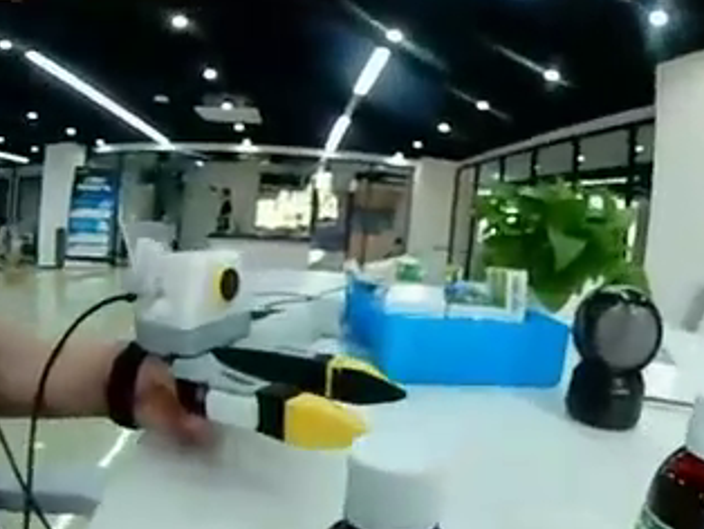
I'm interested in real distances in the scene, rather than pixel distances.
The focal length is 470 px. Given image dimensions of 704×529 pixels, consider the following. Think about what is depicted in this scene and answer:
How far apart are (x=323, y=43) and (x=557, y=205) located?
398.2 cm

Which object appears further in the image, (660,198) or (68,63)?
(68,63)

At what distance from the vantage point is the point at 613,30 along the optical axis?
2.849 metres

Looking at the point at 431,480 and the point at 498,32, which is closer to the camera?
the point at 431,480

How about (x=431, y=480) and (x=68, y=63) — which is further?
(x=68, y=63)

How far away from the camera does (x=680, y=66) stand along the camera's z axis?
270.3cm

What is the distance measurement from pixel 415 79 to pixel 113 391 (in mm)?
4913

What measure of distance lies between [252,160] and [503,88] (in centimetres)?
299.2

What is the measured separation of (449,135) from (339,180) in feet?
4.892

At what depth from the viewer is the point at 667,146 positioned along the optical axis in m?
2.846

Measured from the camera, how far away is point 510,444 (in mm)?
351

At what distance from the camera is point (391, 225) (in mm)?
5601

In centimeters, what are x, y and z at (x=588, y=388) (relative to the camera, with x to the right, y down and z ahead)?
(22.6, 11.5, 40.4)

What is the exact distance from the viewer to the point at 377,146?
562.6 centimetres

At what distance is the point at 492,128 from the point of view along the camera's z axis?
5527 millimetres

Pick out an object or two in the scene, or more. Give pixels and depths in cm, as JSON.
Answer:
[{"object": "glossy white desk", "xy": [568, 483], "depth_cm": 28.5}]

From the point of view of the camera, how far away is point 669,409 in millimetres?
434

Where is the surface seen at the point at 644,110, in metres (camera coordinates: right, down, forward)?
(2.668, -1.570, 3.715)
